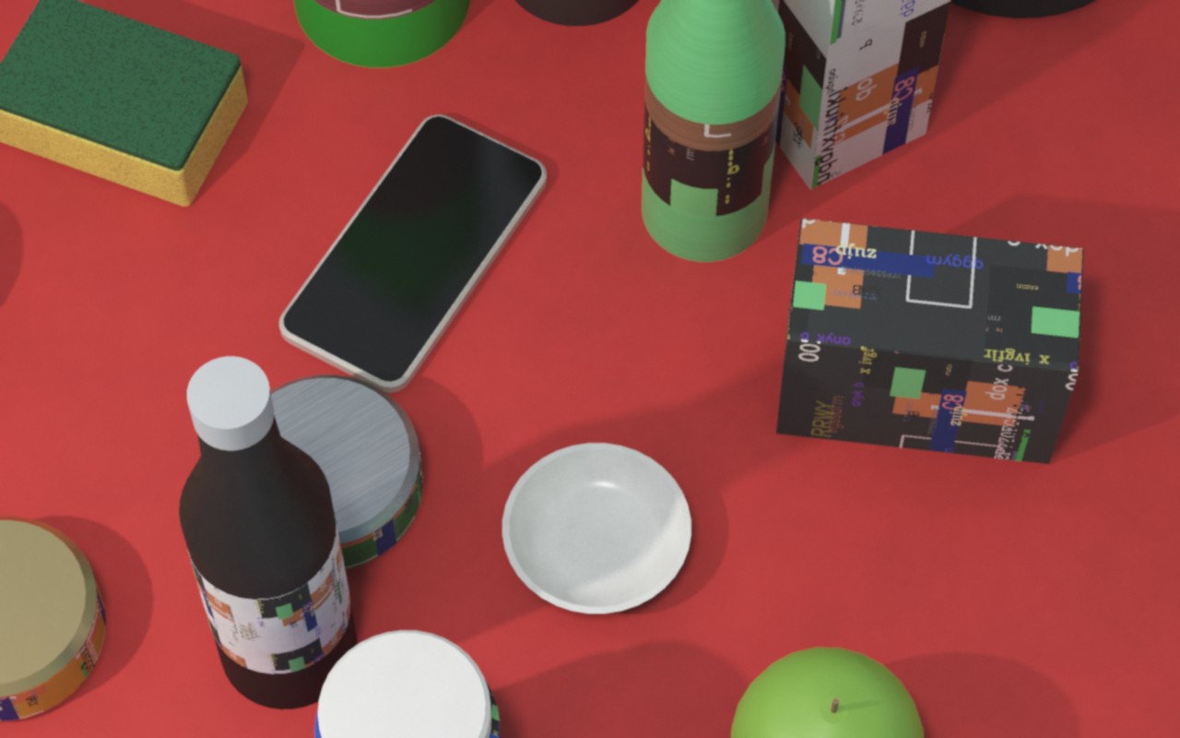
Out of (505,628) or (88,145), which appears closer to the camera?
(505,628)

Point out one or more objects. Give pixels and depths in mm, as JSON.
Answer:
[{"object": "bowl", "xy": [596, 528], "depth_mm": 1238}, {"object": "box", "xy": [930, 340], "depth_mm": 1188}]

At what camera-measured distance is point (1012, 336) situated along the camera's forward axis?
1.189m

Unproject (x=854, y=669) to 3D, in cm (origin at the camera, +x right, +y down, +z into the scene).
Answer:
(10.8, 12.2, 113.5)

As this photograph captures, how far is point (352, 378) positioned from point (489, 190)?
0.430ft

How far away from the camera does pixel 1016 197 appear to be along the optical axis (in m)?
1.326

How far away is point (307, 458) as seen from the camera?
3.576 ft

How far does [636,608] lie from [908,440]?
146mm

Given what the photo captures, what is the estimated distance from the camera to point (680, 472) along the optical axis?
4.119 feet

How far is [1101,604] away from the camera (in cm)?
122.4

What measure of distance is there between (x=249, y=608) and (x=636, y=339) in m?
0.264

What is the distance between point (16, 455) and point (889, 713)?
416mm

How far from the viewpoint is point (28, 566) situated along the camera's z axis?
3.918ft

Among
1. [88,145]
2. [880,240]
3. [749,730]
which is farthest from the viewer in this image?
[88,145]

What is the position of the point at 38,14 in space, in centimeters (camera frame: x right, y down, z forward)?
(-26.4, -17.0, 133.2)

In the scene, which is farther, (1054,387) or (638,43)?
(638,43)

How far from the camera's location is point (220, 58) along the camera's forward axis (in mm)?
1320

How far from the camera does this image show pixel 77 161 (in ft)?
4.349
